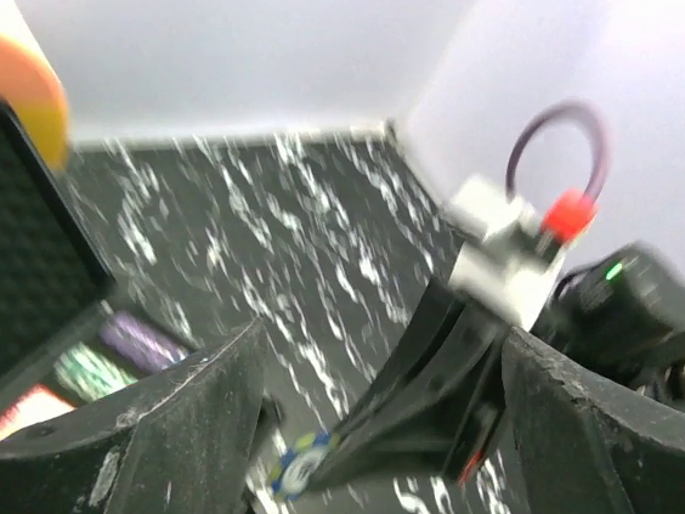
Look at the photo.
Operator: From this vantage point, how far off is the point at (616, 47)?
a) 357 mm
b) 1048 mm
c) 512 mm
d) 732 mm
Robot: d
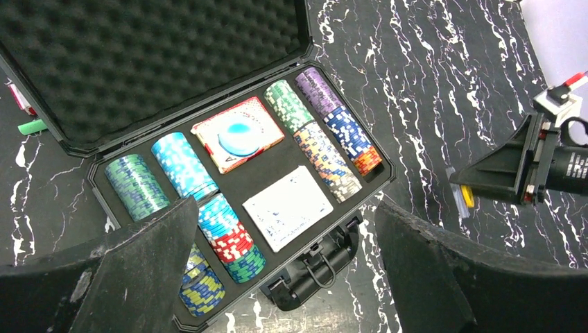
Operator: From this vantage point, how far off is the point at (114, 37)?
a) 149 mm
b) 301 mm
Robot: b
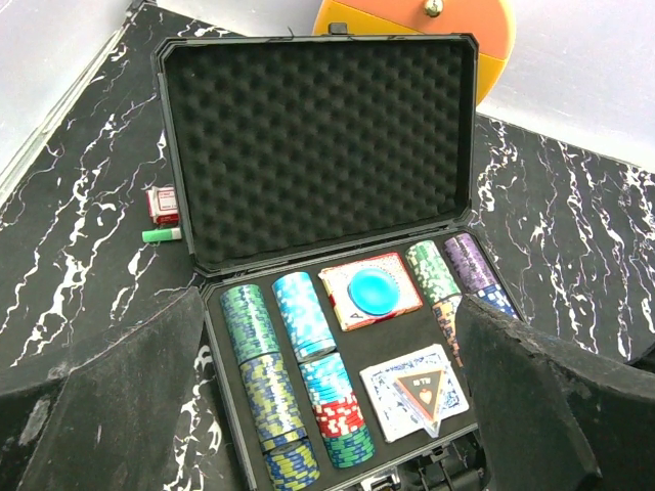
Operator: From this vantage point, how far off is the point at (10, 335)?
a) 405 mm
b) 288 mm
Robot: a
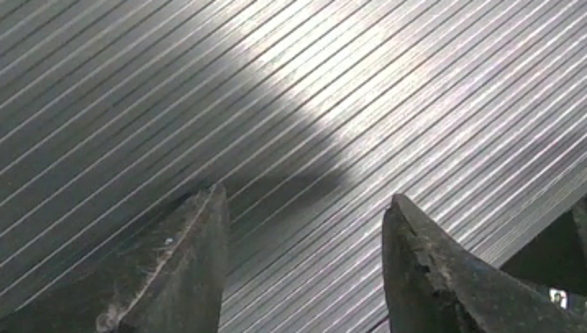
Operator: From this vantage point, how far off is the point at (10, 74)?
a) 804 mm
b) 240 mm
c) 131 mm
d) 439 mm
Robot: c
